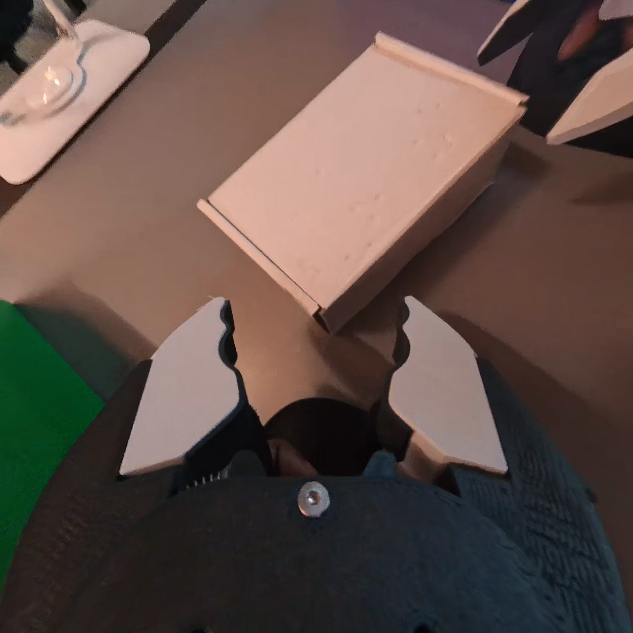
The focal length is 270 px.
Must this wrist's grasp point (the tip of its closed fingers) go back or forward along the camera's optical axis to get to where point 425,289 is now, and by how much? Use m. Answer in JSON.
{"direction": "forward", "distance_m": 0.029}

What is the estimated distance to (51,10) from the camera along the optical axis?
0.987 ft

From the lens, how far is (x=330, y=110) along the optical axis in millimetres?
160

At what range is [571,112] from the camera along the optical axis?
113mm

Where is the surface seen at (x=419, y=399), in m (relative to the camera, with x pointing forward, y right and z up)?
(0.073, 0.028, -0.023)

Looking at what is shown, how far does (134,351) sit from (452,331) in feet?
0.717

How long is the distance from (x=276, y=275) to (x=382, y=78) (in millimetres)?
138

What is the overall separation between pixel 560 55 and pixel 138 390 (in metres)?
0.282

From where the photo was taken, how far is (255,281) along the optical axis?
0.200 m

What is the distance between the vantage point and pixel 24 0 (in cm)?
112.3

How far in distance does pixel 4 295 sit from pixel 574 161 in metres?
0.475

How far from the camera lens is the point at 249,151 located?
23.7 centimetres

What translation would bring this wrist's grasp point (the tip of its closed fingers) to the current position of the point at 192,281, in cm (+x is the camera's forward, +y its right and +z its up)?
(6.8, -9.8, 1.8)

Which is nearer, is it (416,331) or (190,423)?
(190,423)

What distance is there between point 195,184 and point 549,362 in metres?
0.294

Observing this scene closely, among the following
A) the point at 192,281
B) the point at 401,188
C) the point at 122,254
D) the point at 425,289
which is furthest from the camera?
the point at 122,254

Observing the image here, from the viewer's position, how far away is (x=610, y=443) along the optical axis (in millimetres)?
133

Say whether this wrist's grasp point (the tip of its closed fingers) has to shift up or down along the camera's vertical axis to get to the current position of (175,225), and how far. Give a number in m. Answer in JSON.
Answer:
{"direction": "up", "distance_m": 0.069}

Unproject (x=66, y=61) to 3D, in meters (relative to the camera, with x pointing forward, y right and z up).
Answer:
(0.327, -0.307, 0.314)

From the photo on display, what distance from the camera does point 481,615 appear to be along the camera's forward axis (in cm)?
3.7

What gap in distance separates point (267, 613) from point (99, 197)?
341 mm

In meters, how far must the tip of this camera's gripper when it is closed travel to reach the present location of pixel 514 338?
0.119

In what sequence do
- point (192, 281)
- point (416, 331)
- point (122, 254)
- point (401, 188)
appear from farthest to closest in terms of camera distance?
point (122, 254) > point (192, 281) > point (401, 188) > point (416, 331)

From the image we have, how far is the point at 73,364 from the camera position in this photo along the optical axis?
0.695ft

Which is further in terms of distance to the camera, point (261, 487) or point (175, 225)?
point (175, 225)

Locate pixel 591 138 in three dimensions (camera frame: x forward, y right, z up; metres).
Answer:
(0.171, 0.177, 0.115)
